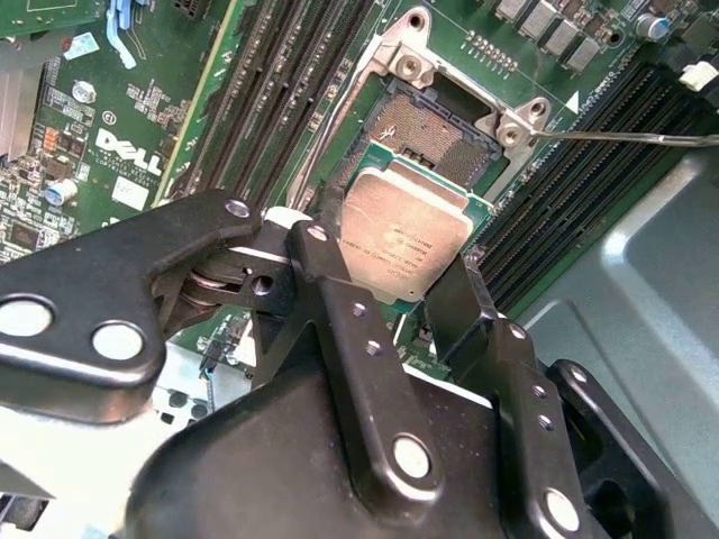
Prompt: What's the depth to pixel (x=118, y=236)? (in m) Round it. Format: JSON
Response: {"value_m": 0.08}

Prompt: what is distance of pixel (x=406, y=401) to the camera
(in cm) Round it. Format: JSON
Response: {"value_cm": 7}

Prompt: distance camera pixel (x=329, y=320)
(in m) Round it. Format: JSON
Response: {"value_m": 0.08}

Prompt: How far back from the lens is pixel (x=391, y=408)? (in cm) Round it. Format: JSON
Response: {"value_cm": 7}

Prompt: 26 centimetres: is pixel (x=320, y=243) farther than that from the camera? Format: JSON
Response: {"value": false}

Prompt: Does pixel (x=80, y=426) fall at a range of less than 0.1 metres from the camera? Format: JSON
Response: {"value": true}

